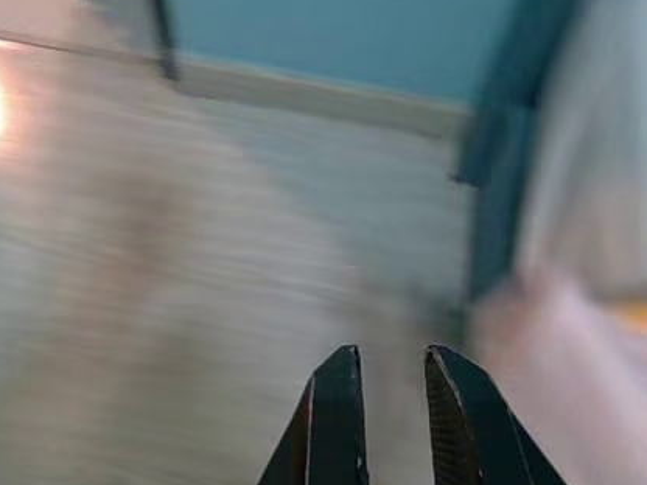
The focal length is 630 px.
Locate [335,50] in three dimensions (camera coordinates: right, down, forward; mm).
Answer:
(16, -246, 835)

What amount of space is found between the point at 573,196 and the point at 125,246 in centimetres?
57.6

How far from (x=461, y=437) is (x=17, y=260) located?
0.864 meters

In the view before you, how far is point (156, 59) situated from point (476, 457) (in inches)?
39.04

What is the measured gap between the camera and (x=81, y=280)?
82.4cm

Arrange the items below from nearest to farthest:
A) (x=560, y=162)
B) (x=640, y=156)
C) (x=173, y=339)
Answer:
(x=640, y=156), (x=560, y=162), (x=173, y=339)

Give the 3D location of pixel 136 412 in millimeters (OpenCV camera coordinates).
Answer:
(-227, 208, 765)

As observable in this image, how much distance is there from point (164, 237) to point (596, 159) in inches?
22.11

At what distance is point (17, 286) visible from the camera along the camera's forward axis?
0.826m

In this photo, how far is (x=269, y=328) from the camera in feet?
2.602

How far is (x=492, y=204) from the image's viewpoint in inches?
30.40

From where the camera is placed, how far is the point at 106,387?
77.8 cm

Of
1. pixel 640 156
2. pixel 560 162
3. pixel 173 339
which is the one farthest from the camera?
pixel 173 339

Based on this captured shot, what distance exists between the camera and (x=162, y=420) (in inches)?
29.91

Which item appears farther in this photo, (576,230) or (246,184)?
(246,184)

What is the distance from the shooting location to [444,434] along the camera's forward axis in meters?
0.086

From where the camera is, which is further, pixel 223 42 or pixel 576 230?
pixel 223 42

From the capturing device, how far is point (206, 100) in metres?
0.947

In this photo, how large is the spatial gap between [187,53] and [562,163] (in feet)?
1.871

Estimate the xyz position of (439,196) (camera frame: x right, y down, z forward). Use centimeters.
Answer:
(16.2, -6.2, 88.1)

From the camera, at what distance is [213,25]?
83.8 centimetres

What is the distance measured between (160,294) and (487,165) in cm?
45.0

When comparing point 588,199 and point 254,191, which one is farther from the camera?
point 254,191
